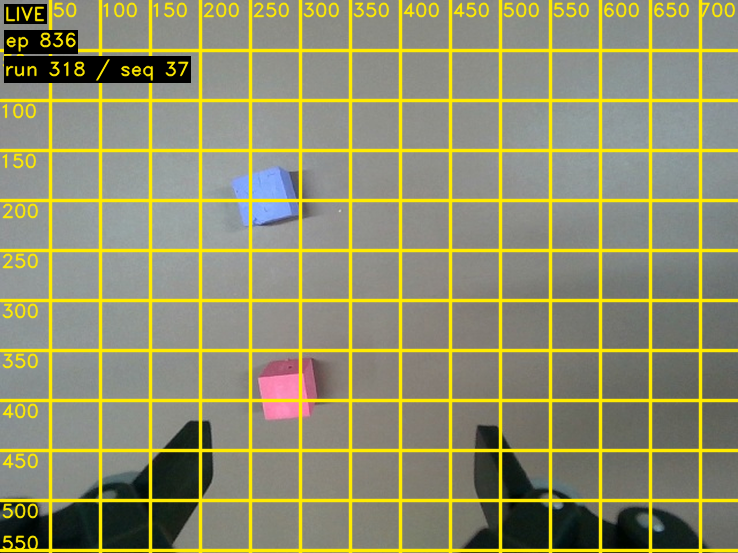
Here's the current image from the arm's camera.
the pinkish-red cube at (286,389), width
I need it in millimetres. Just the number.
76
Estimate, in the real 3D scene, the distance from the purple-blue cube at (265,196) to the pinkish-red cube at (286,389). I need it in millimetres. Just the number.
246
